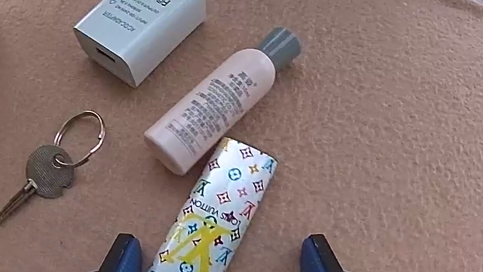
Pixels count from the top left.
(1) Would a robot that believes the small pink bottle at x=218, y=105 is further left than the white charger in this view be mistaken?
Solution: yes
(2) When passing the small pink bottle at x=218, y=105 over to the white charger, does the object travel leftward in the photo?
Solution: yes
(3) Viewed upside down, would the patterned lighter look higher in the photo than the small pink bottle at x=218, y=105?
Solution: yes
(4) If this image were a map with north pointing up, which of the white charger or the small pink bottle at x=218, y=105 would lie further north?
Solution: the white charger
